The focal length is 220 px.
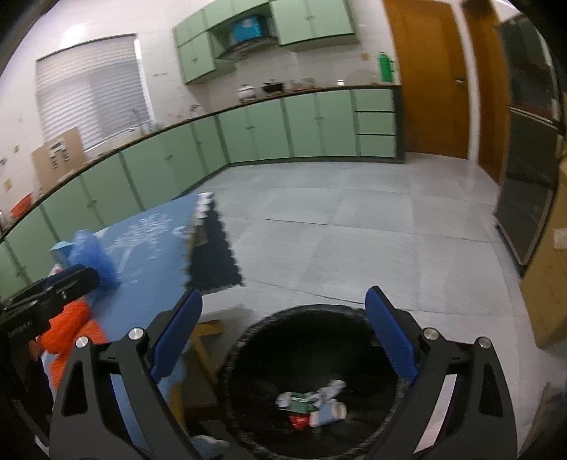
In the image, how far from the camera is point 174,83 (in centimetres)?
217.7

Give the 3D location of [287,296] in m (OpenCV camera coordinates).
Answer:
(0.012, 0.264, 0.852)

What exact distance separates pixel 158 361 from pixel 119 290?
302 millimetres

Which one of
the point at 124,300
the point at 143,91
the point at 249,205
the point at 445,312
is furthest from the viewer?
the point at 143,91

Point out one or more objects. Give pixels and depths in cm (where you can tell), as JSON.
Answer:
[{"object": "green carton", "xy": [299, 402]}, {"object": "red wrapper", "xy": [299, 421]}, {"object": "grey tiled floor", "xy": [354, 226], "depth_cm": 115.1}, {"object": "black trash bin", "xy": [248, 340], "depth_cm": 40.5}]

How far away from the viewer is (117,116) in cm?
163.5

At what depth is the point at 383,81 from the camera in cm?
149.3

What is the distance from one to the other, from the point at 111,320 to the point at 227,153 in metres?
2.737

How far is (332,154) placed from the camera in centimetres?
209.2

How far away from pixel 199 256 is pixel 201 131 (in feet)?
6.921

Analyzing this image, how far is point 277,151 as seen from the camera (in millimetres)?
2342

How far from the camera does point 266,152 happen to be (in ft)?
7.907

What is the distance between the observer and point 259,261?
1067mm

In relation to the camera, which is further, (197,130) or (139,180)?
(197,130)

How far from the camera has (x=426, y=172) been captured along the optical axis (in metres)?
1.572

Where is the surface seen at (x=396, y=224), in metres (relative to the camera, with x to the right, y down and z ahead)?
(0.617, -0.037, 1.083)

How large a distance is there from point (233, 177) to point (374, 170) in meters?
1.463
